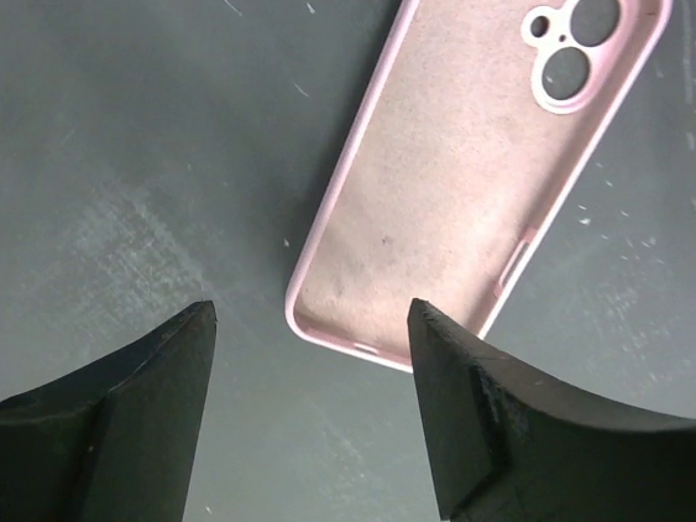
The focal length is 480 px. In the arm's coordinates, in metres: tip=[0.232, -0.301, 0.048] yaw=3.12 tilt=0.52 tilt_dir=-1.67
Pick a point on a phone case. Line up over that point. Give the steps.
Phone case: pixel (464, 158)
Where the gripper would land: (306, 275)
Gap right in the image ≈ 0.055 m
Gap up in the image ≈ 0.042 m
Image right, in the arm's axes = (cos(yaw), sin(yaw)) = (cos(3.12), sin(3.12)) = (-1.000, 0.022)
Image up, in the arm's axes = (-sin(yaw), cos(yaw)) = (-0.022, -1.000)
Move = gap right * image right + gap up * image up = 0.055 * (-1.000, 0.022) + 0.042 * (-0.022, -1.000) = (-0.056, -0.041) m
Target = tip + move = (0.232, -0.301) + (-0.056, -0.041) = (0.176, -0.342) m
Distance to move = sqrt((-0.056)^2 + (-0.041)^2) = 0.069 m
Already lined up (within 0.02 m)? 0.069 >= 0.02, so no
